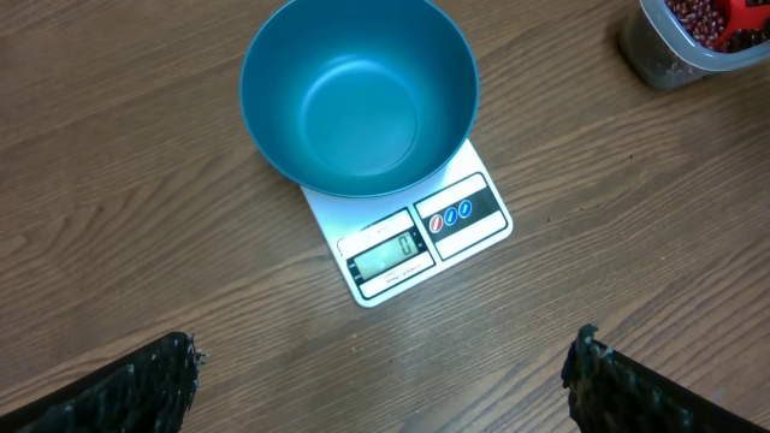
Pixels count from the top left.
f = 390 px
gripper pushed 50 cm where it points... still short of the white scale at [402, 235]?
no
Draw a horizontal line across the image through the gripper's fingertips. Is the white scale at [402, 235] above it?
yes
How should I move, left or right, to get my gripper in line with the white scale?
right
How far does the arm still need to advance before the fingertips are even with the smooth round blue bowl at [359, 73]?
approximately 29.5 cm
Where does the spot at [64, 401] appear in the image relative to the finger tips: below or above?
below
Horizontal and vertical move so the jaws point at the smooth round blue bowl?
left: 2.4 cm, then up: 3.4 cm
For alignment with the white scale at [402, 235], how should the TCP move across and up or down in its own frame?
right: 1.4 cm, then down: 8.8 cm
